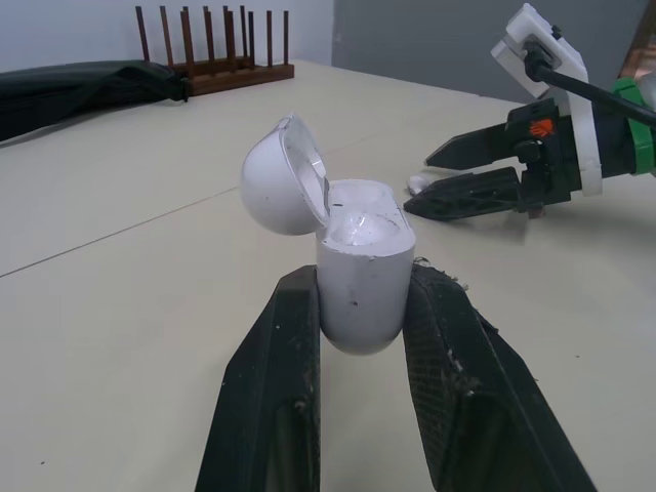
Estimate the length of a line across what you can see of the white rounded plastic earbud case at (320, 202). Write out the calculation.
Real size ≈ 4.8 cm
Endpoints: (275, 129), (399, 329)
Size in the image = √((399 − 275)² + (329 − 129)²) = 235 px
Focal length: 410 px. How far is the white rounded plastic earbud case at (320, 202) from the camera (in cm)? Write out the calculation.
Distance from the camera = focal length × real size ÷ size in the image = 410 × 4.8 ÷ 235 = 8.4 cm
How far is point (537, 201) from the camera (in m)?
0.237
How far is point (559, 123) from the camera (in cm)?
22.9
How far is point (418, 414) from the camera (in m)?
0.075
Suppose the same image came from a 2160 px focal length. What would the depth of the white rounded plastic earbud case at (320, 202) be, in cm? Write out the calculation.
Distance from the camera = focal length × real size ÷ size in the image = 2160 × 4.8 ÷ 235 = 44.1 cm
